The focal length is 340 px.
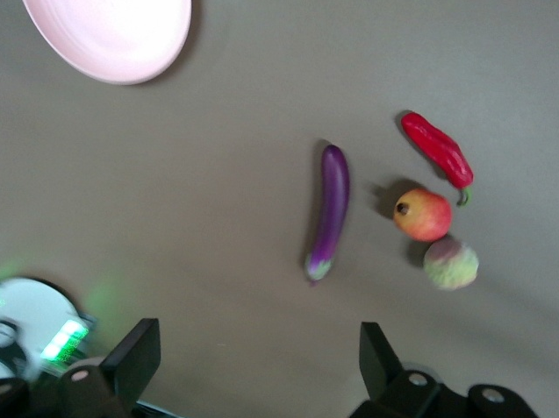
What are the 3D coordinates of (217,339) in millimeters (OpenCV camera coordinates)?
(-124, 261, 674)

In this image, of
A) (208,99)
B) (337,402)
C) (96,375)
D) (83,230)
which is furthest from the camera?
(337,402)

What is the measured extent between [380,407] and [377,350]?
0.133 ft

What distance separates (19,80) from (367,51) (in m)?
0.466

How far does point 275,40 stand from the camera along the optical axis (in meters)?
0.431

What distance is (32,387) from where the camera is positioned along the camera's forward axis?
557 millimetres

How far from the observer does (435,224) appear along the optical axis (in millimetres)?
465

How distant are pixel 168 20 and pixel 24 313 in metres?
0.532

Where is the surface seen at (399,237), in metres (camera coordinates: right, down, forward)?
(0.198, 0.048, 0.558)

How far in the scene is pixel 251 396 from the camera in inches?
29.53

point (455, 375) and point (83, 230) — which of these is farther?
point (455, 375)

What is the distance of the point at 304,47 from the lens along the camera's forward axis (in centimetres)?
43.4

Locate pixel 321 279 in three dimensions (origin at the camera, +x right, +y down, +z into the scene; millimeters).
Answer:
(74, 124, 600)

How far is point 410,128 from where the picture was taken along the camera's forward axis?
17.83 inches

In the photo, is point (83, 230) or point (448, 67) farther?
point (83, 230)

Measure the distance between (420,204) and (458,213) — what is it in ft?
0.363

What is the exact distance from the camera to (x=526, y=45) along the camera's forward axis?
0.424 m

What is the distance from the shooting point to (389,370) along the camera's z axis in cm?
11.4

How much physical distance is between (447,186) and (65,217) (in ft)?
2.008

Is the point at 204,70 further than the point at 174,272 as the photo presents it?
No

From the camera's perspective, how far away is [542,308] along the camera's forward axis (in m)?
0.611

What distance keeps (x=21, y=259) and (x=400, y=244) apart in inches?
25.99

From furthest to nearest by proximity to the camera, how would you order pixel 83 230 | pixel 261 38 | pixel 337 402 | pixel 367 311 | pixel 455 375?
pixel 337 402 > pixel 455 375 > pixel 367 311 > pixel 83 230 > pixel 261 38
